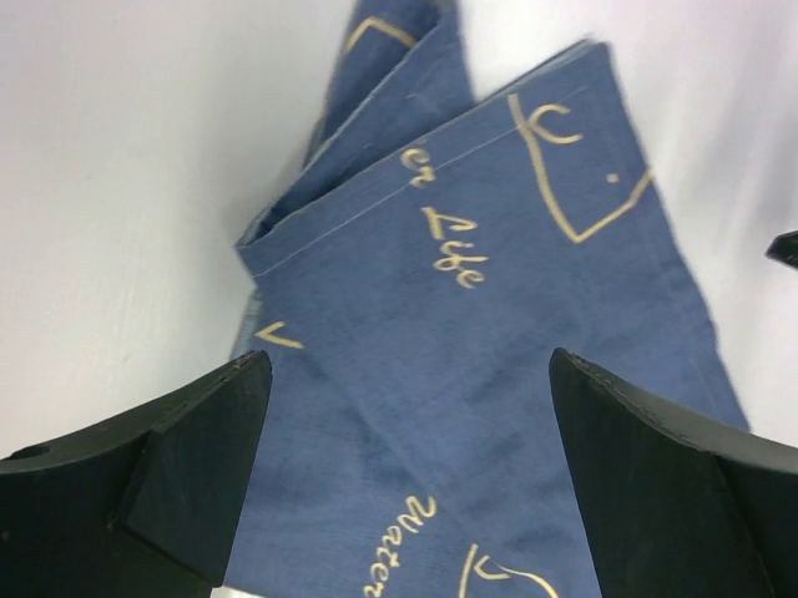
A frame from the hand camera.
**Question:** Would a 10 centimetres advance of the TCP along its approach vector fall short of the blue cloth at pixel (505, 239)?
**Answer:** Yes.

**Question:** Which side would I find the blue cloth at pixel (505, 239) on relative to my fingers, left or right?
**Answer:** Right.

